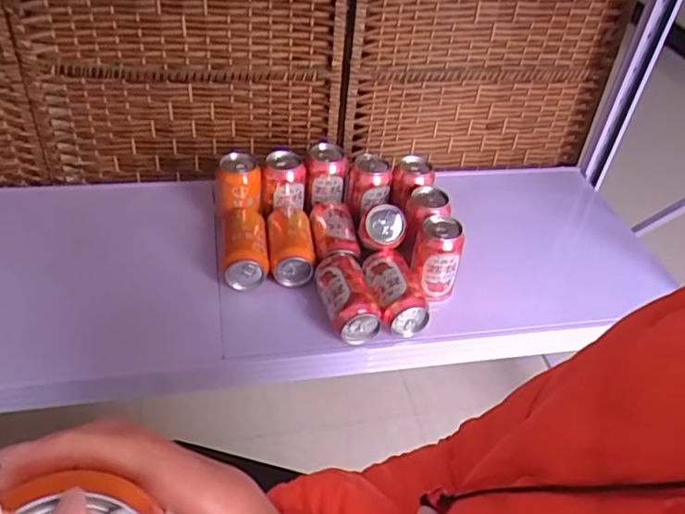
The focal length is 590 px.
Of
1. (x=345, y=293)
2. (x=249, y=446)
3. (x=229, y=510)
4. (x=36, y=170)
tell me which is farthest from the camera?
(x=249, y=446)

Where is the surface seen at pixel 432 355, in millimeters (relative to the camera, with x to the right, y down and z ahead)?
(123, 134, 810)

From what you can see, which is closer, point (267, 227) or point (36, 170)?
point (267, 227)

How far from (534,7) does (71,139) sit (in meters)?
0.86

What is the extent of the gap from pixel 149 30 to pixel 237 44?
13.7cm

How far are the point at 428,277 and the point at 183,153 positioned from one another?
524mm

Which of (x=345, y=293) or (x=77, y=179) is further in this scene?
(x=77, y=179)

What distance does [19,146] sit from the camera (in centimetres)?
101.6

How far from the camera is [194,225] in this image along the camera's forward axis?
0.95 m

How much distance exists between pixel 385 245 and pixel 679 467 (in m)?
0.63

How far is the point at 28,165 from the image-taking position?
1.04 m

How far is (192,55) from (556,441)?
89.3cm

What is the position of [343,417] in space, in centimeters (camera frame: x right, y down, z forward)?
(0.3, 36.0, 133.2)

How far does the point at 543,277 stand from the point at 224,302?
685 mm

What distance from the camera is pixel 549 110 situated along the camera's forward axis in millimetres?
1193

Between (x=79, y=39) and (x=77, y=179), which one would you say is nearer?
(x=79, y=39)

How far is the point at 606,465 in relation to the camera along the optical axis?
0.23 metres

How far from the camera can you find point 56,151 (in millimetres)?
1033

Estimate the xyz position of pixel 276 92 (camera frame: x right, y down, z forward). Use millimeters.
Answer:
(-113, -282, 1018)

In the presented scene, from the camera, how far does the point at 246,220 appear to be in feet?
2.90

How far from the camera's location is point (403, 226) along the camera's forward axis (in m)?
0.82

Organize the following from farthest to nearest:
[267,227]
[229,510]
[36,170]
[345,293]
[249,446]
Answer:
1. [249,446]
2. [36,170]
3. [267,227]
4. [345,293]
5. [229,510]

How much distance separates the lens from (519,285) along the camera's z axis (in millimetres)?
1203
